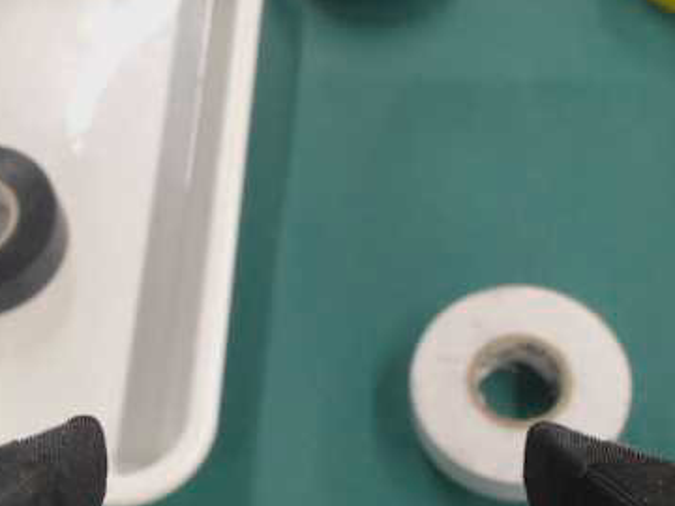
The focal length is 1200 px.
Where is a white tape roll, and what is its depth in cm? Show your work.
Location: (501, 327)
Edge pixels: (424, 445), (604, 323)
Apparent size = √((604 − 424)² + (445 − 323)²) = 217 px
True size ≈ 7.9 cm
Distance = focal length × true size / apparent size = 1200 × 7.9 / 217 = 43.7 cm
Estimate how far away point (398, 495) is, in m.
0.428
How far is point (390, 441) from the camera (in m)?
0.436
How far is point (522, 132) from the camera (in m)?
0.488
